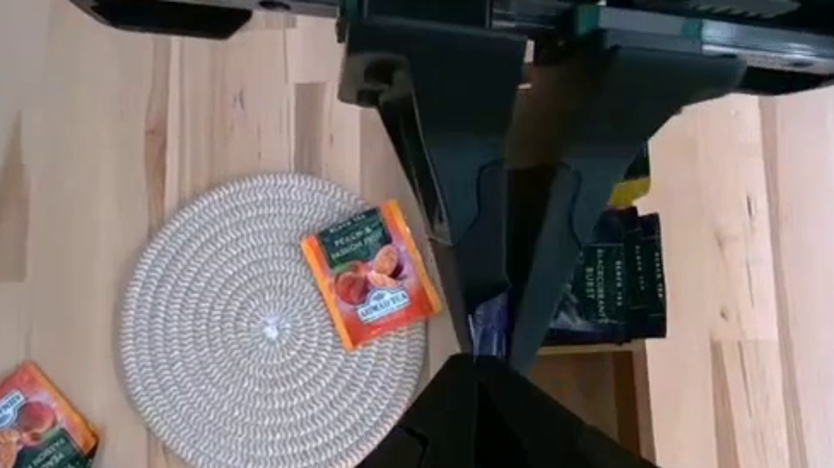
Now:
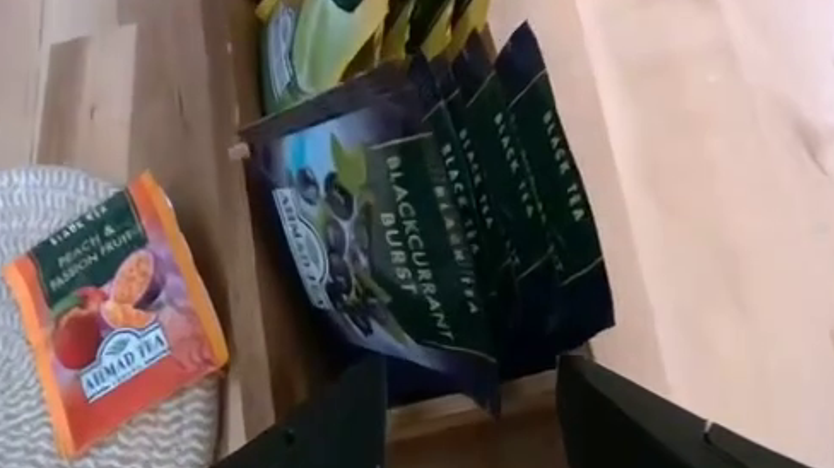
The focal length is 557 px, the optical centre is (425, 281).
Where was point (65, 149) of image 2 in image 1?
[313, 161]
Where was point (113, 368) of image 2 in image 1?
[377, 307]
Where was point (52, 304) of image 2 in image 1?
[332, 266]
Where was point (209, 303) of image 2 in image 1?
[428, 280]
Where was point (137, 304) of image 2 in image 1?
[389, 275]
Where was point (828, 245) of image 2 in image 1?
[716, 291]
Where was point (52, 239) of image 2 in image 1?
[330, 229]
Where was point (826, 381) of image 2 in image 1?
[702, 349]
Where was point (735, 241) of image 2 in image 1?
[680, 283]
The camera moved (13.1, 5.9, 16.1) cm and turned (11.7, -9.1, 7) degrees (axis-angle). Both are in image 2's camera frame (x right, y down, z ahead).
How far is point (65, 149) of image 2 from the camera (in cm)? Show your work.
In image 1: (313, 161)
Lens distortion: small
Without the rotation = (313, 161) rotated by (-11.7, 9.1, -7) degrees = (398, 286)
Disparity in x = 398 − 65 = 333 px
Pixels from centre = 398 − 425 = -27 px
Depth = (focal length × move right − pixels from centre × move ahead) / disparity = (557 × 13.1 − (-27) × 16.1) / 333 = (7296.7 − (-434.7)) / 333 = 7731.4 / 333 = 23.2 cm
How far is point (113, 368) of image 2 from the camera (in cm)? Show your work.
In image 1: (377, 307)
Lens distortion: small
Without the rotation = (377, 307) rotated by (-11.7, 9.1, -7) degrees = (476, 424)
Disparity in x = 476 − 113 = 363 px
Pixels from centre = 476 − 425 = 51 px
Depth = (focal length × move right − pixels from centre × move ahead) / disparity = (557 × 13.1 − 51 × 16.1) / 363 = (7296.7 − 821.1) / 363 = 6475.6 / 363 = 17.8 cm
